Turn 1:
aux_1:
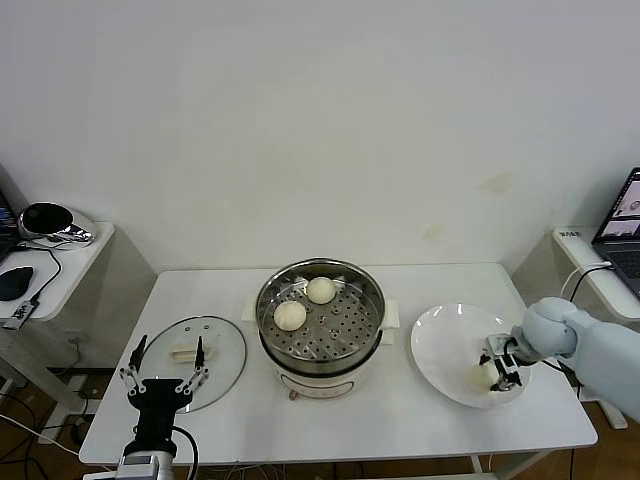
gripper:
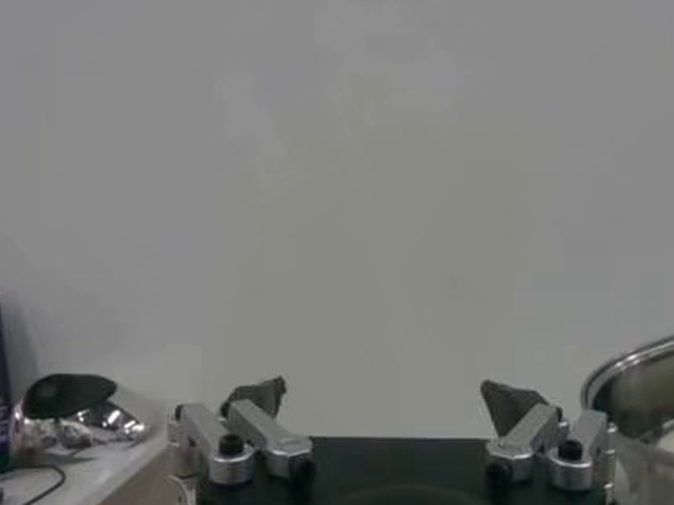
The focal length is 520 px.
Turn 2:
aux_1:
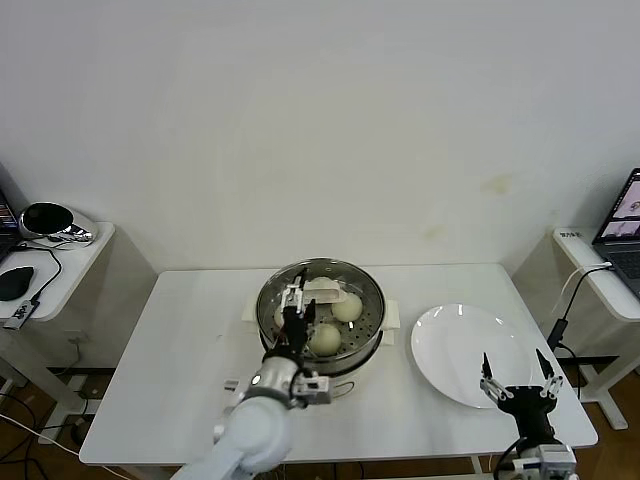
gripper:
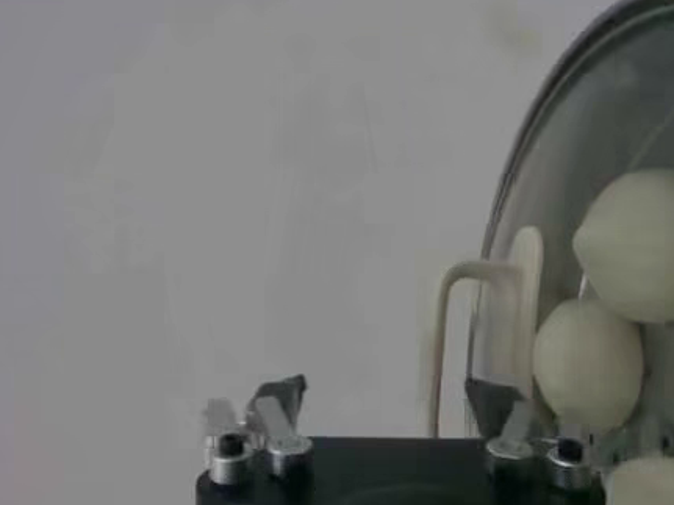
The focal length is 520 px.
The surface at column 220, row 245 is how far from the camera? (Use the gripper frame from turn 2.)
56.1 cm
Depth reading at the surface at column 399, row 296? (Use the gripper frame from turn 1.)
70.2 cm
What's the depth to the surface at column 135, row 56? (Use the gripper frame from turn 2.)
58.3 cm
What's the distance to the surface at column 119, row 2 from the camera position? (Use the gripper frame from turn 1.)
76.0 cm
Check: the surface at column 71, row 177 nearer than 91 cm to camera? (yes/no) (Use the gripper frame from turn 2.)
yes
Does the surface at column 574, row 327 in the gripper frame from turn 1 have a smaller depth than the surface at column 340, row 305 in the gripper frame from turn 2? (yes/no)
no
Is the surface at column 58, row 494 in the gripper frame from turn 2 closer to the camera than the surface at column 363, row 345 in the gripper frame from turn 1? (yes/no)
yes
